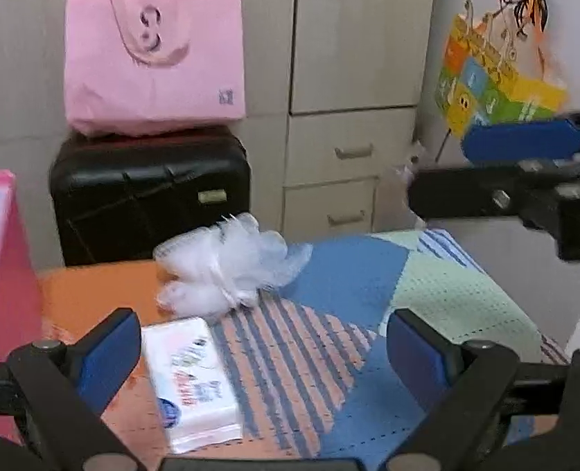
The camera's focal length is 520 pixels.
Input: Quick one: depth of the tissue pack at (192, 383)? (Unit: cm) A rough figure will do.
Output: 29 centimeters
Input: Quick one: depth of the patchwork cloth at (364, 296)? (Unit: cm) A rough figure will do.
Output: 40 centimeters
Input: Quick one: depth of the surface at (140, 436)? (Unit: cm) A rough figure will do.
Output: 27 centimeters
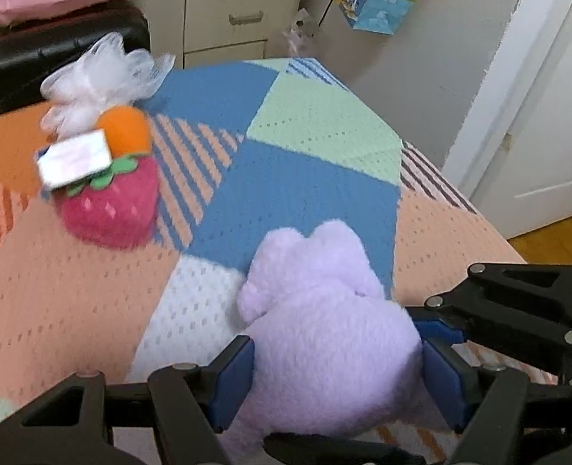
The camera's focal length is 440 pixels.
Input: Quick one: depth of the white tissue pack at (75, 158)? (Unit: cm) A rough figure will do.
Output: 22 centimeters
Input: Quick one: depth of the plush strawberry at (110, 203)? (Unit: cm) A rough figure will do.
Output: 24 centimeters
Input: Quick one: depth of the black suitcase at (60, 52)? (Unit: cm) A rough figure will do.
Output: 69 centimeters
